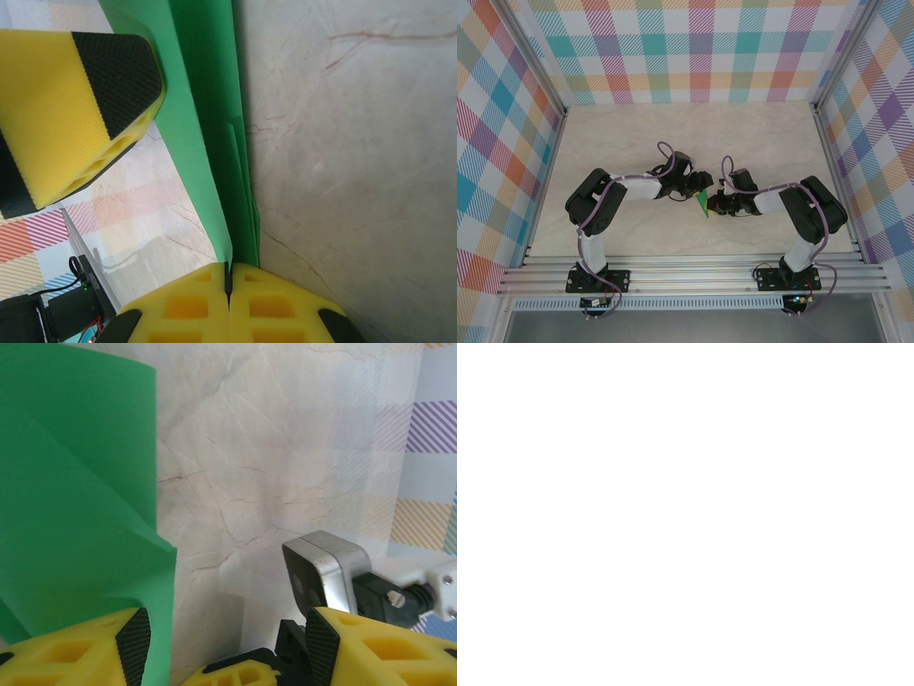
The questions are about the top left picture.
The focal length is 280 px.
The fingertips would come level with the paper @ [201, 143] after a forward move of 0.007m.
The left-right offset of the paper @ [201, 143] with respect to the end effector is 0.008m left.
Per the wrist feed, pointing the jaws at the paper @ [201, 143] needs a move up.
